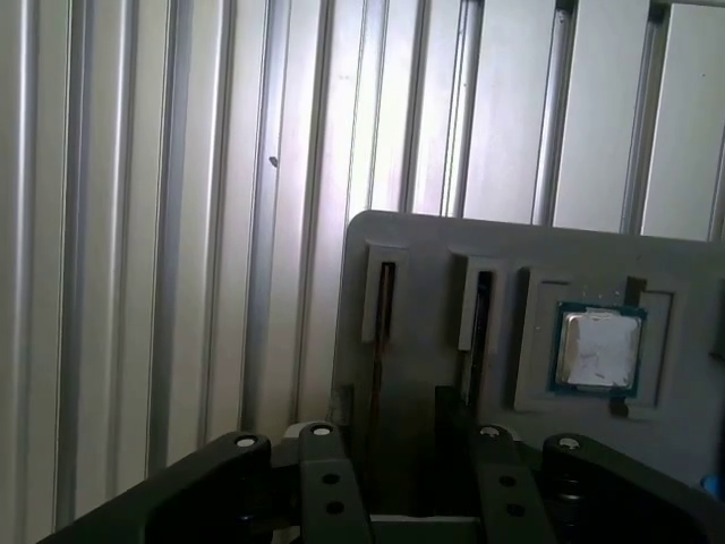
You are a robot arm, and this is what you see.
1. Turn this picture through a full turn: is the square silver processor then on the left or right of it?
right
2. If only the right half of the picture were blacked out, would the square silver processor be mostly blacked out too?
yes
